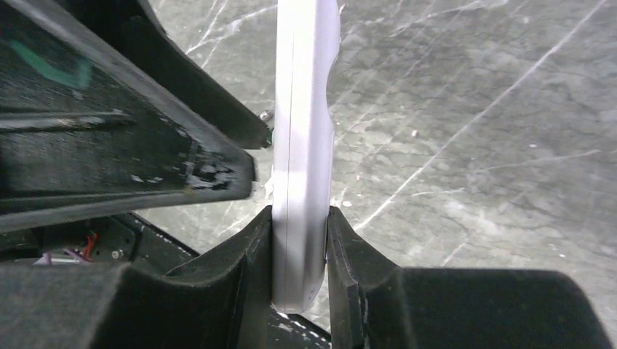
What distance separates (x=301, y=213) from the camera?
11.5cm

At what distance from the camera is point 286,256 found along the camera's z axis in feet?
0.39

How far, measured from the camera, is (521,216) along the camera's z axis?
273mm

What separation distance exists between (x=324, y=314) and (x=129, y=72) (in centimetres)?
31.2

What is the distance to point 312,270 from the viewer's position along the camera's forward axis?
122mm

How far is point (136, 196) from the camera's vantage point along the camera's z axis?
8.6 centimetres

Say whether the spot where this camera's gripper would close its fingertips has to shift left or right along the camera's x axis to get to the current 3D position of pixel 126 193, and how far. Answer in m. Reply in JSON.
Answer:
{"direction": "left", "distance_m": 0.046}

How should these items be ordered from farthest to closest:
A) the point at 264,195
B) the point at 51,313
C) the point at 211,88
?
1. the point at 264,195
2. the point at 211,88
3. the point at 51,313

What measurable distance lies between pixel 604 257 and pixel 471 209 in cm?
10.5

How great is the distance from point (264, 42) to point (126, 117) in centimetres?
29.1

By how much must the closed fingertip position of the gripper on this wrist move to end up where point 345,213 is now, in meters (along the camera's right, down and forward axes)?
(0.038, 0.022, 0.172)

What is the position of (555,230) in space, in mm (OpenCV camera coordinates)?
(205, 49, 265)

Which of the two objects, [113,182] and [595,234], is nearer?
[113,182]

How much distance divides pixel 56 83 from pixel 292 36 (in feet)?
0.22

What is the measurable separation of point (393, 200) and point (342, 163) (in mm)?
62

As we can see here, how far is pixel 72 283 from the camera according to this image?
3.2 centimetres

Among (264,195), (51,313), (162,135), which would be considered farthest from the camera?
(264,195)

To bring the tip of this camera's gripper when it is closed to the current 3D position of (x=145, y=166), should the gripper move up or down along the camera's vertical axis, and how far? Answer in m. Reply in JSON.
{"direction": "up", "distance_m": 0.020}

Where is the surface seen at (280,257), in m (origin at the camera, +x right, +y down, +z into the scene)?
(-0.013, 0.032, 0.119)

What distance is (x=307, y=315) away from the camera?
1.109 feet

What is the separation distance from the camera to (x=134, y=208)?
0.09 meters

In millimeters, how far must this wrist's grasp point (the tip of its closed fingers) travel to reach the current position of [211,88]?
85

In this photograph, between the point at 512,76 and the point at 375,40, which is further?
the point at 375,40

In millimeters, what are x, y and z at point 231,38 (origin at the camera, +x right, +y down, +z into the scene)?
(-93, -153, 356)

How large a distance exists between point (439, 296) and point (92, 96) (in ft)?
0.29

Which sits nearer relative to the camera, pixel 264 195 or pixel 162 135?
pixel 162 135

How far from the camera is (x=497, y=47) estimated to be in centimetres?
27.5
